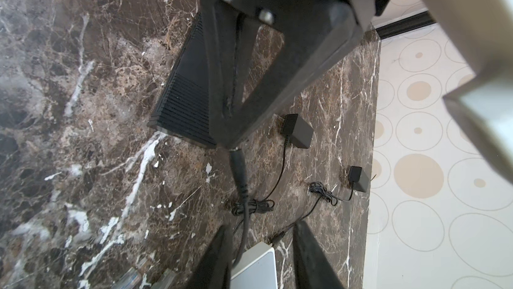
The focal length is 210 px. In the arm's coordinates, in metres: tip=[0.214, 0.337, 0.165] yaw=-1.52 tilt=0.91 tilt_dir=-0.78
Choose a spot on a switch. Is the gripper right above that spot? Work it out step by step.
Switch: pixel (185, 98)
Going straight down, the gripper lands at: (153, 182)
Error right in the picture ≈ 0.017 m
Error up in the picture ≈ 0.076 m
Picture right, in the arm's axes = (cos(yaw), sin(yaw)) = (cos(-1.52), sin(-1.52)) = (0.051, -0.999)
Picture up, in the arm's axes = (-sin(yaw), cos(yaw)) = (0.999, 0.051)
Move = error right * picture right + error up * picture up = 0.017 * (0.051, -0.999) + 0.076 * (0.999, 0.051) = (0.077, -0.013) m
Goal = tip + move = (0.214, 0.337) + (0.077, -0.013) = (0.291, 0.324) m
Length of the move = sqrt(0.077^2 + (-0.013)^2) = 0.078 m
Lined up (within 0.02 m)? 0.078 >= 0.02, so no
